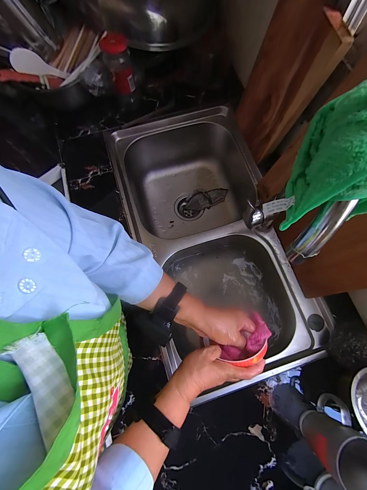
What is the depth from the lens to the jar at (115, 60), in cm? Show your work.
Edge pixels: (110, 32), (123, 95)
Real size across the line of sight: about 16.3 cm
Size in the image = sqrt((123 - 110)^2 + (95 - 32)^2) = 64 px
Focal length: about 200 px
Depth = focal length * real size / size in the image = 200 * 16.3 / 64 = 50.9 cm
